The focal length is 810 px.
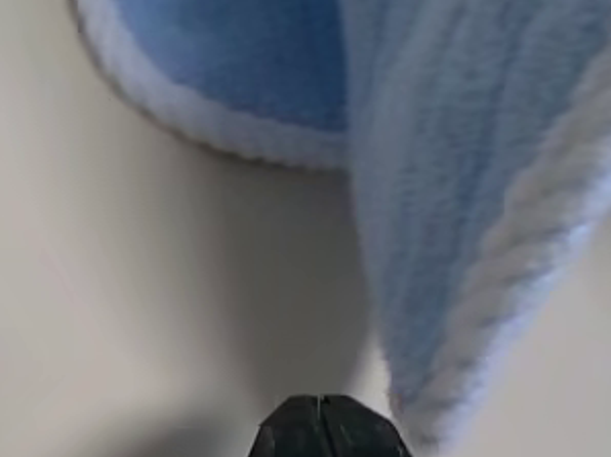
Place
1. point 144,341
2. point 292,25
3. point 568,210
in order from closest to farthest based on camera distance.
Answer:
point 568,210 → point 144,341 → point 292,25

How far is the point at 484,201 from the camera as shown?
0.105 metres

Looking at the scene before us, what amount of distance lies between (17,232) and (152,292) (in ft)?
0.085

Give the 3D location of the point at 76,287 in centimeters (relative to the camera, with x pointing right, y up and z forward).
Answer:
(-3.9, -1.0, 13.6)

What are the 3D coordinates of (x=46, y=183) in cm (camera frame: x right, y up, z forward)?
(-4.6, 0.8, 14.3)

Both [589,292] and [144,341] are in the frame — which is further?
[589,292]

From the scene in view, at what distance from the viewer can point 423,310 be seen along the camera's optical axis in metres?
0.115

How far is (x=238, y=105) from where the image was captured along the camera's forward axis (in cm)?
17.2

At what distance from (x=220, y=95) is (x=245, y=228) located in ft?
0.092

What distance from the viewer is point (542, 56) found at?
10.6 centimetres

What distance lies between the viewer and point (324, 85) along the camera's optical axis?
18.9 centimetres

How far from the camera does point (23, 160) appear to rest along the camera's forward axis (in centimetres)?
14.3

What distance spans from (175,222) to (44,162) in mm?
27

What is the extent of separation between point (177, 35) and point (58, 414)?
0.286 ft

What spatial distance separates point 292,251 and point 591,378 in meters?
0.102

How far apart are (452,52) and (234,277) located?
6.3 cm

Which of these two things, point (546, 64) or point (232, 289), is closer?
point (546, 64)

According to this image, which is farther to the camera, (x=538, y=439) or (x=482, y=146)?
(x=538, y=439)

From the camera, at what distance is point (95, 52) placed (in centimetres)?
16.5

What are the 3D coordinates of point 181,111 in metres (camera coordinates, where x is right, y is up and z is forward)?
(-0.025, 0.023, 0.166)

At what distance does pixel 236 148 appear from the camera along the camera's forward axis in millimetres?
171

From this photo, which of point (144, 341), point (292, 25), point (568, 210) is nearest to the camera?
point (568, 210)

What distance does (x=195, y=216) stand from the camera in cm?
16.1
